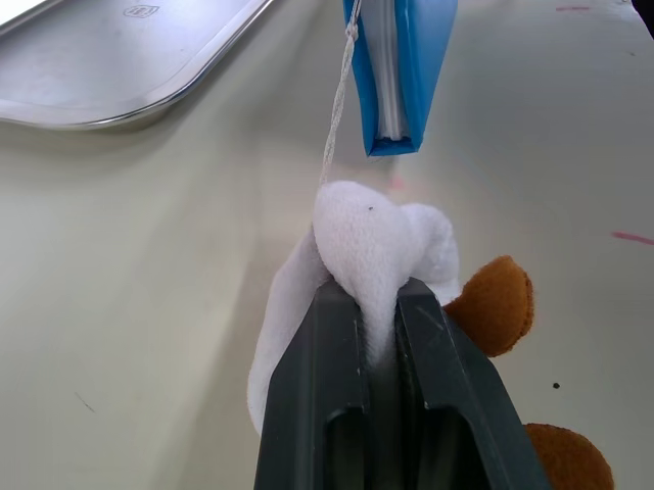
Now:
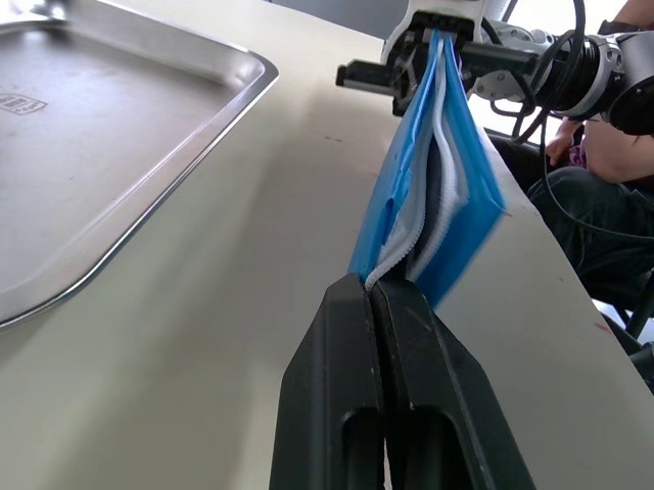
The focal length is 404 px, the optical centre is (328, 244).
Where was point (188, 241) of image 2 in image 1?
[271, 79]
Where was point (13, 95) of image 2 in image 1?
[137, 6]
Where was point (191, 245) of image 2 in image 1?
[273, 81]
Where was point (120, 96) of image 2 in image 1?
out of view
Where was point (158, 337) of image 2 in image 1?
[253, 135]
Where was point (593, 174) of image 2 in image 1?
out of view
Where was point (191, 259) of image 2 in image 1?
[273, 90]
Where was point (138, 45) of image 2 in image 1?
out of view
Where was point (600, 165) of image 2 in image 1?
out of view
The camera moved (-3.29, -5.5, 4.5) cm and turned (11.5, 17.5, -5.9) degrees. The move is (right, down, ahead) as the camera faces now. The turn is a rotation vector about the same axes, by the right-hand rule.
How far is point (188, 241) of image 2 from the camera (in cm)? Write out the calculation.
Same point in image 1: (271, 79)
Lens distortion: small
Without the rotation = (271, 79) rotated by (-11.5, -17.5, 5.9) degrees = (157, 147)
Parallax in y = 147 - 241 = -94 px
Pixels from centre = 147 - 244 = -97 px
Depth = (focal length × move down - pixels from centre × move ahead) / parallax = (404 × (-5.5) - (-97) × 4.5) / (-94) = (-2222 - (-436.5)) / (-94) = -1785.5 / (-94) = 19.0 cm
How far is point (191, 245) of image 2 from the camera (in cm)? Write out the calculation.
Same point in image 1: (273, 81)
Lens distortion: small
Without the rotation = (273, 81) rotated by (-11.5, -17.5, 5.9) degrees = (159, 149)
Parallax in y = 149 - 245 = -96 px
Pixels from centre = 149 - 244 = -95 px
Depth = (focal length × move down - pixels from centre × move ahead) / parallax = (404 × (-5.5) - (-95) × 4.5) / (-96) = (-2222 - (-427.5)) / (-96) = -1794.5 / (-96) = 18.7 cm
